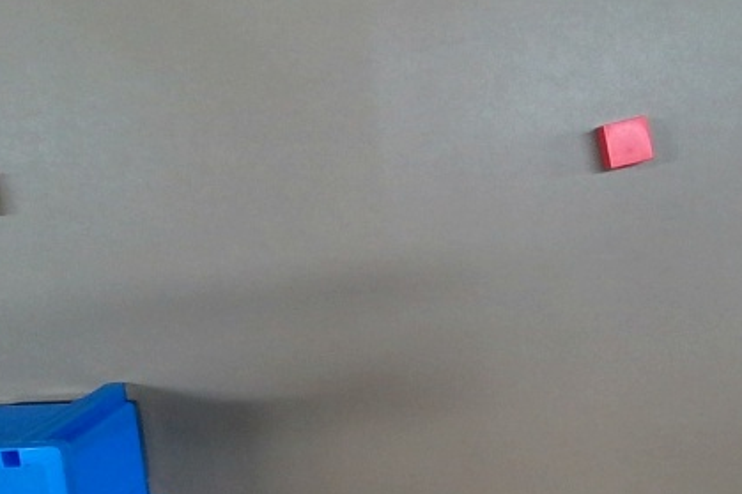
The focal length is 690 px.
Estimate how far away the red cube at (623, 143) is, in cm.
54.4
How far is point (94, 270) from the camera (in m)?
0.610
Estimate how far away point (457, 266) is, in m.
0.602
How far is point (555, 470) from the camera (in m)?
0.640
